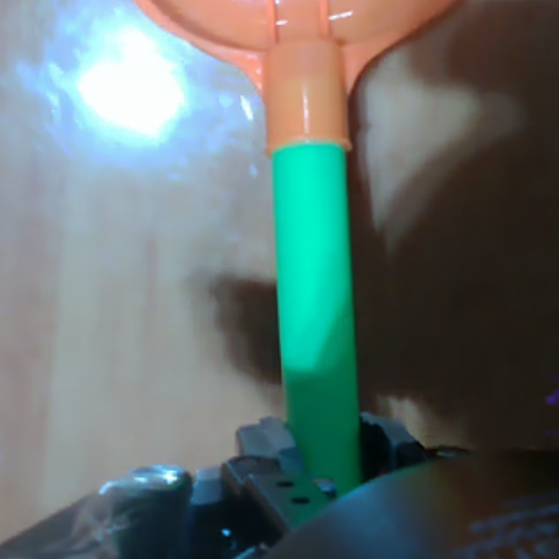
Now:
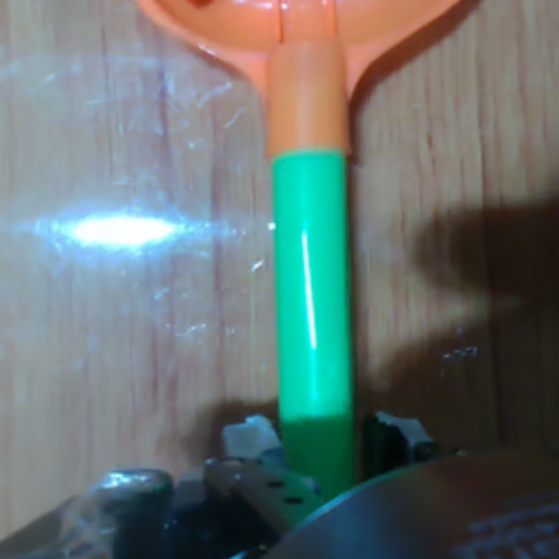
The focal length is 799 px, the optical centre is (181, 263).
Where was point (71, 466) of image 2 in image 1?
out of view
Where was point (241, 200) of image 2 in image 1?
hidden
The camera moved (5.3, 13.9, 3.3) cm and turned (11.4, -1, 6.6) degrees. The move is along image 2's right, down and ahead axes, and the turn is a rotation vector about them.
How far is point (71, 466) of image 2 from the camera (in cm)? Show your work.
Same point in image 1: out of view, so can't triangulate
Depth by eye: about 25.2 cm
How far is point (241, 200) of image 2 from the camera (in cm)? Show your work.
Same point in image 1: hidden, so can't triangulate
Depth by eye: about 24.3 cm
